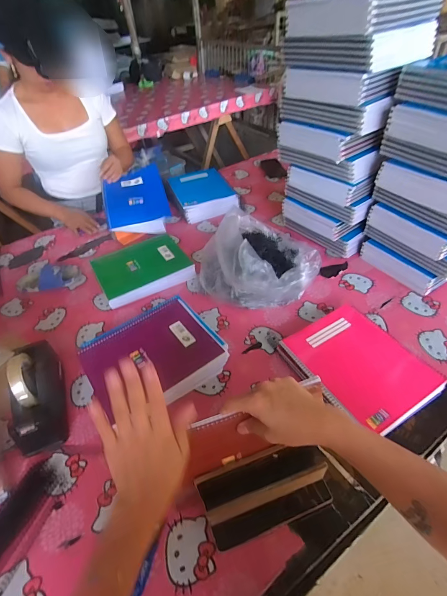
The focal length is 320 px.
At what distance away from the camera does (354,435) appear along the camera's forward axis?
364 mm

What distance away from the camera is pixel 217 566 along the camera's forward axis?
48.2 cm

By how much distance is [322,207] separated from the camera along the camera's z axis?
0.93 m

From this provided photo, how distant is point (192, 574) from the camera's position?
478 mm

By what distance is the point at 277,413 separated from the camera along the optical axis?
15.24 inches

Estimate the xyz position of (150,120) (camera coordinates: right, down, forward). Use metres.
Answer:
(-0.498, -1.212, 2.201)

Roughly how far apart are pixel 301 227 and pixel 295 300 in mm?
321

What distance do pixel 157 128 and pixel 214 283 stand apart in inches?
72.40

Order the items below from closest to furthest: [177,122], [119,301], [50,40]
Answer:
[119,301], [50,40], [177,122]

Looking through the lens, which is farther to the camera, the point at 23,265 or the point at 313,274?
the point at 23,265

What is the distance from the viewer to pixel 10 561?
1.659 ft

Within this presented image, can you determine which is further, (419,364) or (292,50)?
(292,50)

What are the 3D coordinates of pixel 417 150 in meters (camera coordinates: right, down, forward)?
(0.414, -0.315, 0.690)

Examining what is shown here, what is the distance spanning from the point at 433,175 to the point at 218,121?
226.6cm

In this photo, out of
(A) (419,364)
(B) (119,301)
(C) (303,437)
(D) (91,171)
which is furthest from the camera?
(D) (91,171)

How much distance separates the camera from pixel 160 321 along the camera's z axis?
0.75 m

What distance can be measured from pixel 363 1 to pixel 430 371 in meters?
0.71

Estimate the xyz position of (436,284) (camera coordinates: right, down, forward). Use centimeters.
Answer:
(54.1, -3.5, 81.9)

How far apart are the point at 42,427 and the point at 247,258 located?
1.774ft

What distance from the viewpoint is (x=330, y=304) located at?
0.85 meters

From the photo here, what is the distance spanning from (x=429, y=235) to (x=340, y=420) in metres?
0.59

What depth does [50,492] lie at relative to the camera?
22.42 inches

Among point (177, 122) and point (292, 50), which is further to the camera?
point (177, 122)
